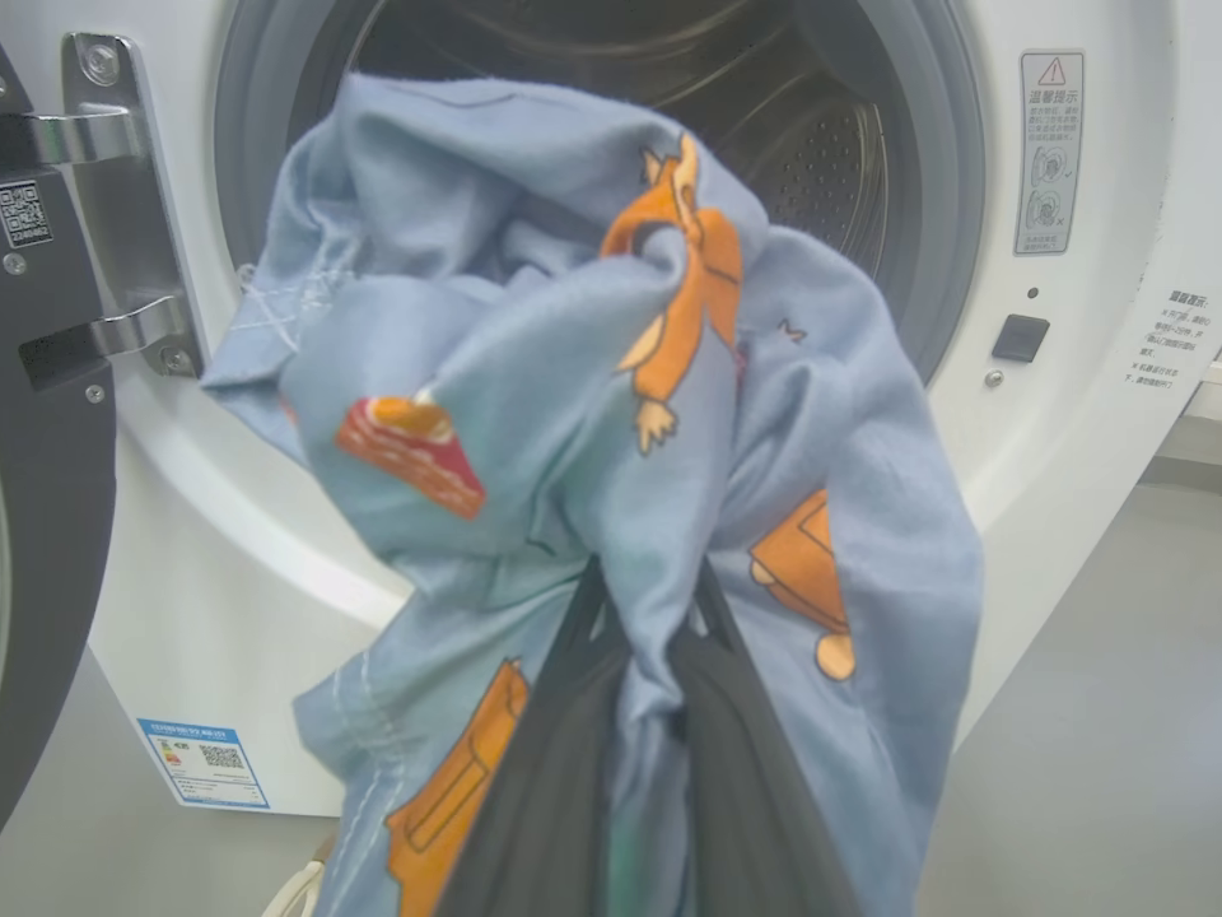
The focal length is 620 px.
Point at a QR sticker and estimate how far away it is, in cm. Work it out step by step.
Position in the image: (21, 213)
Edge pixels: (12, 182), (33, 245)
Span in the image = √((33 − 12)² + (245 − 182)²) = 66 px
True span ≈ 2.0 cm
Depth = focal length × true span / span in the image = 620 × 2.0 / 66 = 18.8 cm
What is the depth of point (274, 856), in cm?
44.7
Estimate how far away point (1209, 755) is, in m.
0.661
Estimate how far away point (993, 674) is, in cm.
39.9
